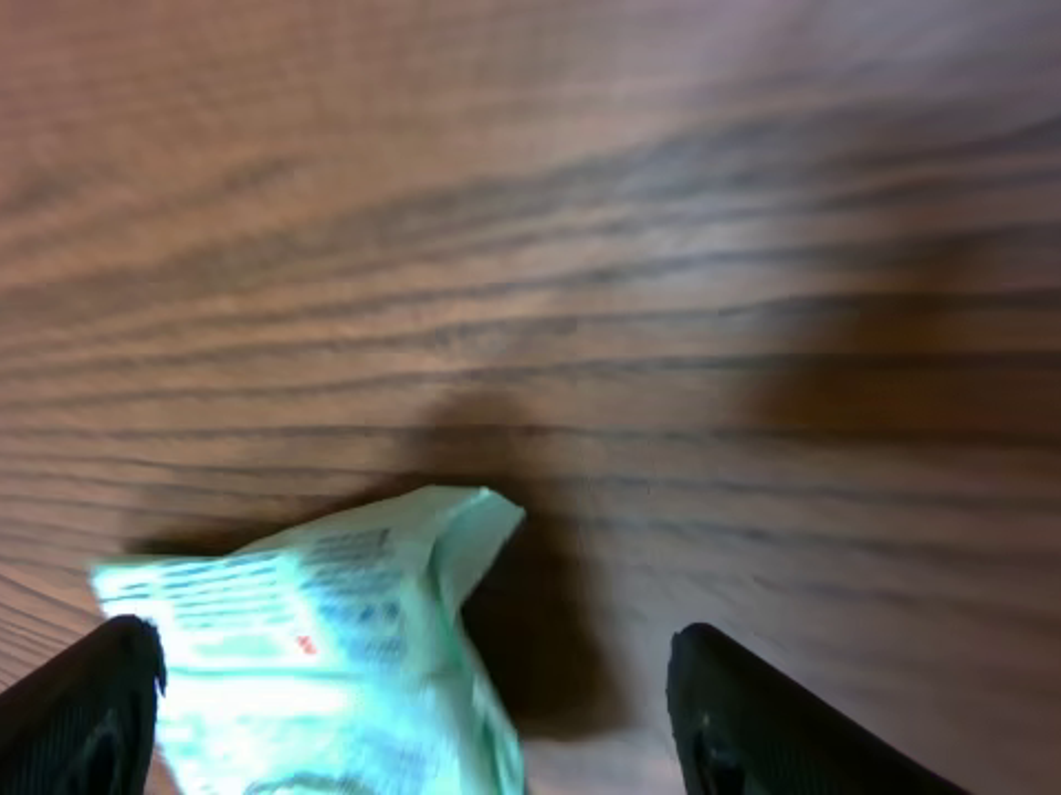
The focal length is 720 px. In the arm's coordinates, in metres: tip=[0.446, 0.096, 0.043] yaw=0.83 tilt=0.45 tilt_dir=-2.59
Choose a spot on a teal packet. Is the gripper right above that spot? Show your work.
Teal packet: pixel (330, 694)
Spot straight below the gripper: (540, 505)
Gap right in the image ≈ -0.037 m
Gap up in the image ≈ -0.043 m
Image right, in the arm's axes = (cos(yaw), sin(yaw)) = (cos(0.83), sin(0.83)) = (0.675, 0.738)
Image up, in the arm's axes = (-sin(yaw), cos(yaw)) = (-0.738, 0.675)
Move = gap right · image right + gap up · image up = -0.037 · (0.675, 0.738) + (-0.043) · (-0.738, 0.675) = (0.007, -0.056) m
Target = tip + move = (0.446, 0.096) + (0.007, -0.056) = (0.453, 0.040) m
Length of the move = √(0.007² + (-0.056)²) = 0.056 m
Lined up (within 0.02 m)? 0.056 ≥ 0.02, so no
